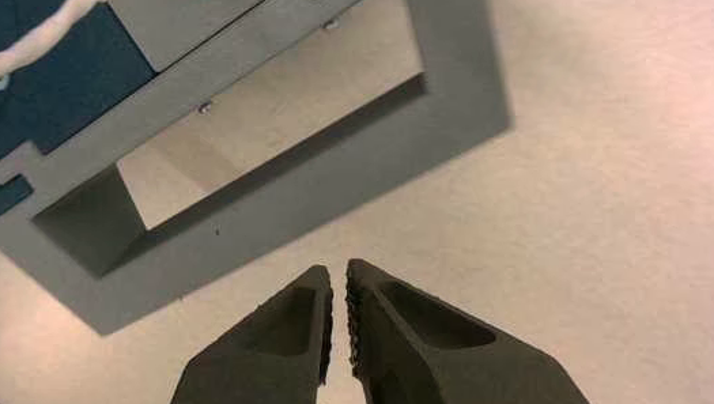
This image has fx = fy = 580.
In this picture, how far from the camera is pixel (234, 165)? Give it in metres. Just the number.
0.229
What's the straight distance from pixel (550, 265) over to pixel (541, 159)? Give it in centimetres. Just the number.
4.3
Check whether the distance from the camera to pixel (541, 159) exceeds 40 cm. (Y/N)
N
